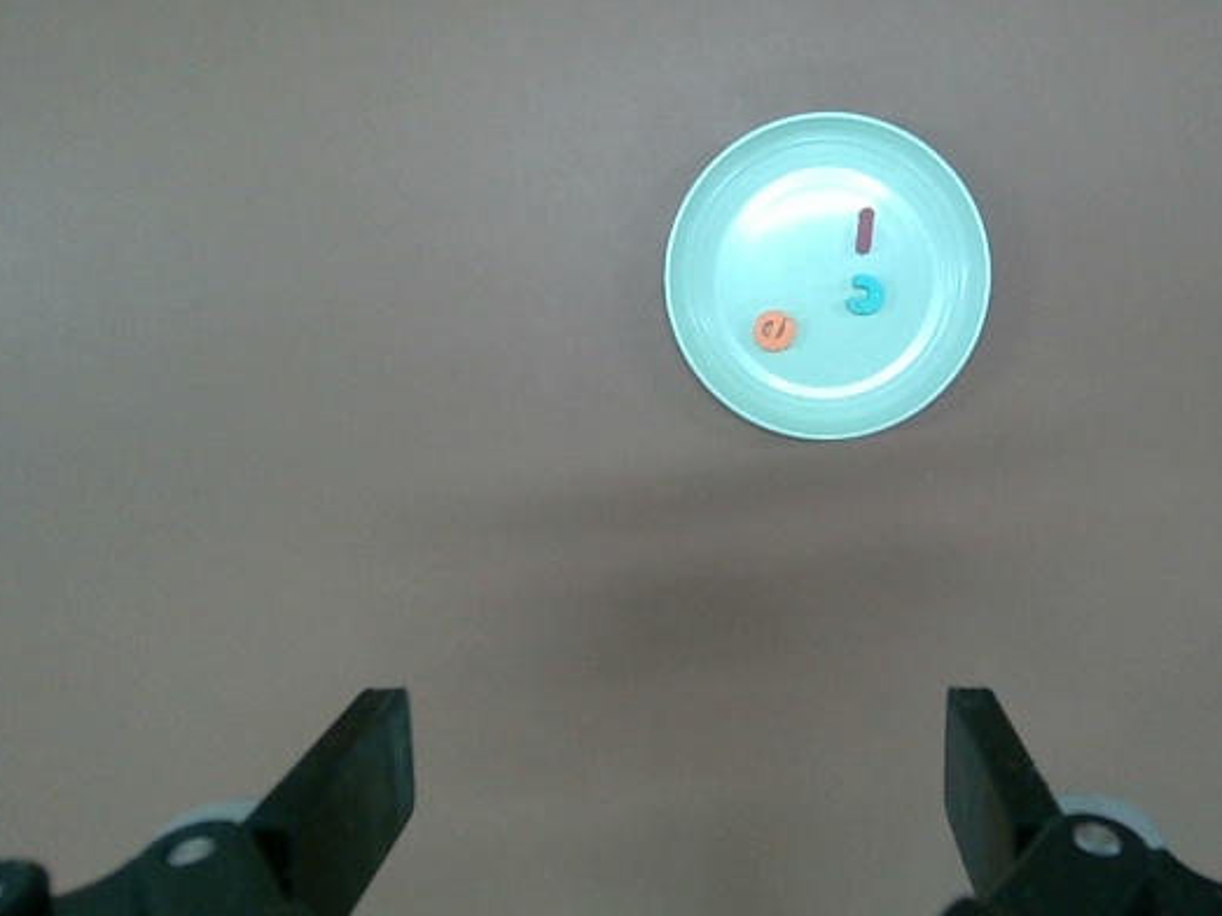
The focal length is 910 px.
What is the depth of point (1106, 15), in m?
0.557
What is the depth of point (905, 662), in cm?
59.5
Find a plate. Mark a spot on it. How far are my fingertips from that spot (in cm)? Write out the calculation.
Where the fingertips would meet: pixel (681, 707), depth: about 16.4 cm
Plate: pixel (828, 260), depth: about 56.6 cm
Forward = object depth - fingertip depth = 56.6 - 16.4 = 40.2 cm
Right of the fingertips: about 6.6 cm
Down from the fingertips: about -12.8 cm
Distance = sqrt(forward^2 + right^2 + down^2) = sqrt(40.2^2 + 6.6^2 + (-12.8)^2) = 42.7 cm
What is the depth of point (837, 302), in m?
0.568
